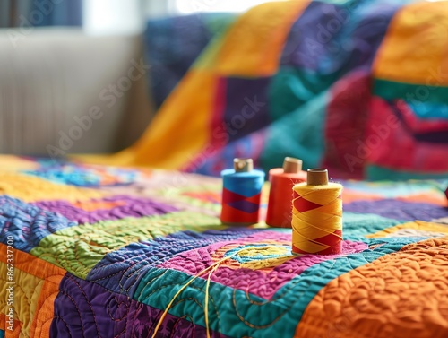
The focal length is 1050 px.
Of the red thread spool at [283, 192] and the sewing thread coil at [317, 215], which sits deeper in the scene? red thread spool
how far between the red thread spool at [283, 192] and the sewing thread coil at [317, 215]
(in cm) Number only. 12.8
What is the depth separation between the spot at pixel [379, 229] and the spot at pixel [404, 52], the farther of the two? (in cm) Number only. 29.3
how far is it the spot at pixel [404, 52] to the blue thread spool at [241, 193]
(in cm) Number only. 34.8
